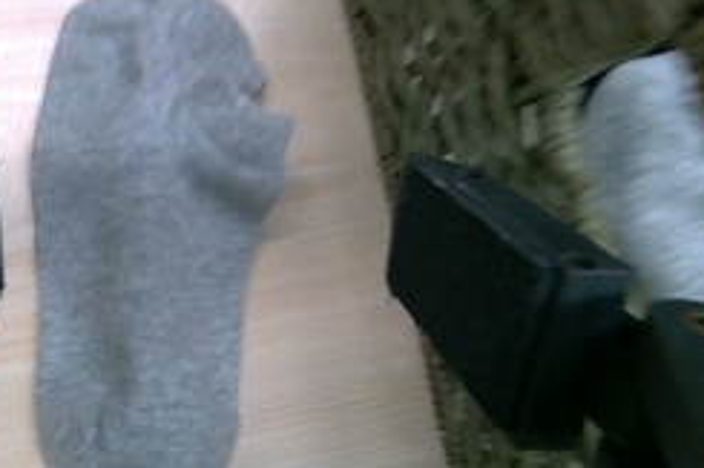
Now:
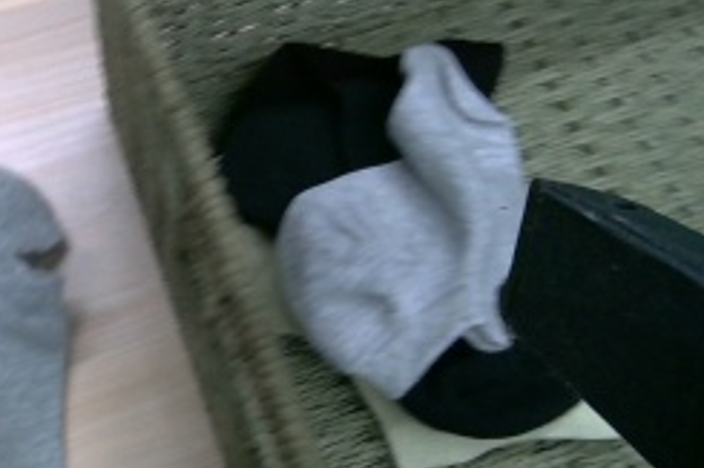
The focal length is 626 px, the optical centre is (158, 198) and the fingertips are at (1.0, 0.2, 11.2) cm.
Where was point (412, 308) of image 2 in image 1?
out of view
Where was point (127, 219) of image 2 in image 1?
[341, 75]
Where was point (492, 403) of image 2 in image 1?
out of view
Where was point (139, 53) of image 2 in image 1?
out of view
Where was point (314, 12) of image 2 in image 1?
out of view
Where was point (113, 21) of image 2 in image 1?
out of view
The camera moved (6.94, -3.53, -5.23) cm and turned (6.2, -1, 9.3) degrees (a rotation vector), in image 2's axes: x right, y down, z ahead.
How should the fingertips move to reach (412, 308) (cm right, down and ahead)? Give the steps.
In image 1: out of view, so can't triangulate
Estimated depth ≈ 19.4 cm
Right of the camera = (x − centre x) × depth / focal length = (412 − 158) × 19.4 / 626 = 7.9 cm
Down from the camera = (y − centre y) × depth / focal length = (308 − 198) × 19.4 / 626 = 3.4 cm
Offset = (right, down, depth) − fingertips = (7.9, 3.4, 19.4) − (1.0, 0.2, 11.2) = (6.9, 3.2, 8.2) cm
If I closed now, would that point be between the fingertips? no
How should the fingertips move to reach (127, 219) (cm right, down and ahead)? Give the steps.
In image 1: (341, 75)
Lens distortion: small
With the camera's turn undone = (341, 75) rotated by (-6.2, 1, -9.3) degrees = (333, 115)
Shift in x = 333 − 127 = 206 px
Pixels from centre = 333 − 158 = 175 px
Depth = (focal length × move right − pixels from centre × move ahead) / shift = (626 × 6.94 − 175 × (-5.23)) / 206 = (4344.44 − (-915.25)) / 206 = 5259.69 / 206 = 25.5 cm
Right of the camera = (x − centre x) × depth / focal length = (127 − 158) × 25.5 / 626 = -1.3 cm
Down from the camera = (y − centre y) × depth / focal length = (219 − 198) × 25.5 / 626 = 0.9 cm
Offset = (right, down, depth) − fingertips = (-1.3, 0.9, 25.5) − (1.0, 0.2, 11.2) = (-2.3, 0.7, 14.3) cm
If I closed now, would that point be between the fingertips? no
